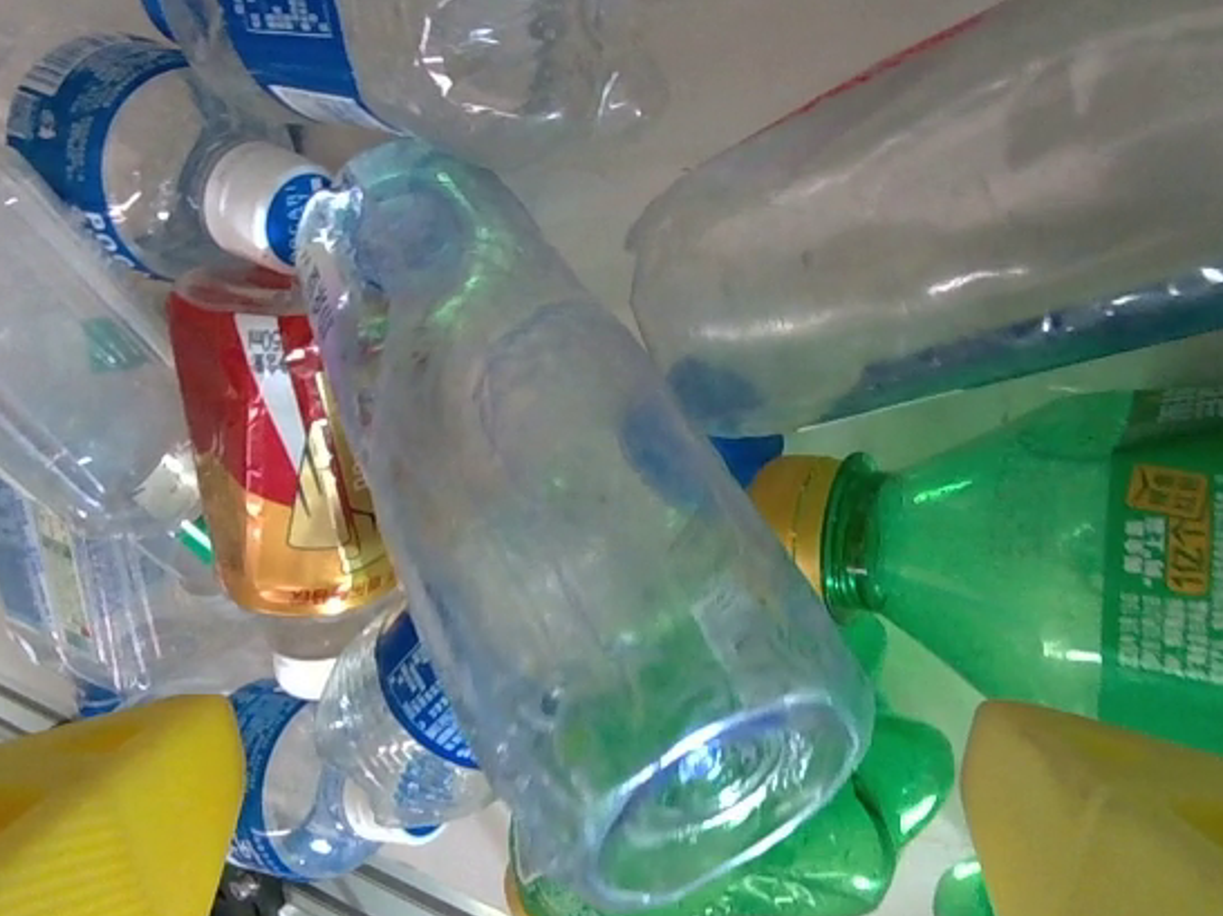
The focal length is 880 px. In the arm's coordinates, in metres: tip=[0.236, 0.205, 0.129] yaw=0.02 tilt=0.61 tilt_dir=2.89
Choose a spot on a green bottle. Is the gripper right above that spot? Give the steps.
Green bottle: pixel (1100, 558)
Where the gripper would land: (653, 692)
Error right in the image ~ 0.040 m
Error up in the image ~ 0.009 m
Image right, in the arm's axes = (cos(yaw), sin(yaw)) = (cos(0.02), sin(0.02)) = (1.000, 0.020)
Image up, in the arm's axes = (-sin(yaw), cos(yaw)) = (-0.020, 1.000)
Move = error right * image right + error up * image up = 0.040 * (1.000, 0.020) + 0.009 * (-0.020, 1.000) = (0.040, 0.010) m
New position = tip + move = (0.236, 0.205) + (0.040, 0.010) = (0.276, 0.215) m
Length of the move = sqrt(0.040**2 + 0.010**2) = 0.041 m
Lined up (within 0.02 m)? 0.041 >= 0.02, so no
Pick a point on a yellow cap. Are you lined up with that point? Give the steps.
Yellow cap: pixel (791, 487)
Where the gripper would land: (653, 692)
Error right in the image ~ -0.010 m (measured parallel to the ground, though from here the point appears right of the landing spot)
Error up in the image ~ 0.002 m
Image right, in the arm's axes = (cos(yaw), sin(yaw)) = (cos(0.02), sin(0.02)) = (1.000, 0.020)
Image up, in the arm's axes = (-sin(yaw), cos(yaw)) = (-0.020, 1.000)
Move = error right * image right + error up * image up = -0.010 * (1.000, 0.020) + 0.002 * (-0.020, 1.000) = (-0.010, 0.002) m
New position = tip + move = (0.236, 0.205) + (-0.010, 0.002) = (0.226, 0.207) m
Length of the move = sqrt((-0.010)**2 + 0.002**2) = 0.010 m
Lined up (within 0.02 m)? 0.010 < 0.02, so yes
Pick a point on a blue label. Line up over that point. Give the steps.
Blue label: pixel (413, 695)
Where the gripper would land: (653, 692)
Error right in the image ~ -0.093 m
Error up in the image ~ -0.066 m
Image right, in the arm's axes = (cos(yaw), sin(yaw)) = (cos(0.02), sin(0.02)) = (1.000, 0.020)
Image up, in the arm's axes = (-sin(yaw), cos(yaw)) = (-0.020, 1.000)
Move = error right * image right + error up * image up = -0.093 * (1.000, 0.020) + (-0.066) * (-0.020, 1.000) = (-0.092, -0.068) m
New position = tip + move = (0.236, 0.205) + (-0.092, -0.068) = (0.144, 0.137) m
Length of the move = sqrt((-0.092)**2 + (-0.068)**2) = 0.114 m
Lined up before the move (within 0.02 m)? 0.114 >= 0.02, so no
